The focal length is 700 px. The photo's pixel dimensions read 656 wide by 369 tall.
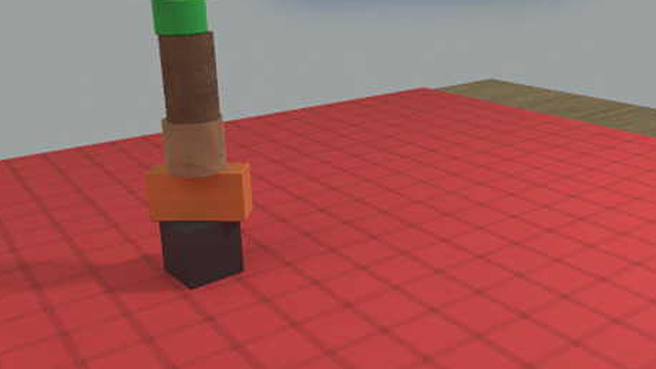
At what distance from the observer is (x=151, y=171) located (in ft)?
1.797

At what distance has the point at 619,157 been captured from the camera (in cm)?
81.8

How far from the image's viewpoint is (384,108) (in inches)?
43.72

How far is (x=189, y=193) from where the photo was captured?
0.546m

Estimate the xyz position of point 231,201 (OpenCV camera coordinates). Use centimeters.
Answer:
(-7.4, 1.3, 54.4)

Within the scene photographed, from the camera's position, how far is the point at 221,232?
551 mm

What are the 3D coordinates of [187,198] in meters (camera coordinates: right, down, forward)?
(-0.108, 0.010, 0.547)

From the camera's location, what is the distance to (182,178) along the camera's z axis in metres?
0.542

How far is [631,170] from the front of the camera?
771 mm

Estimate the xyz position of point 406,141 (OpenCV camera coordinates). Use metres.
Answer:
(0.104, -0.057, 0.921)

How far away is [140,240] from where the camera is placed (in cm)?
64.5

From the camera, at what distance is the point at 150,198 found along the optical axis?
551 mm
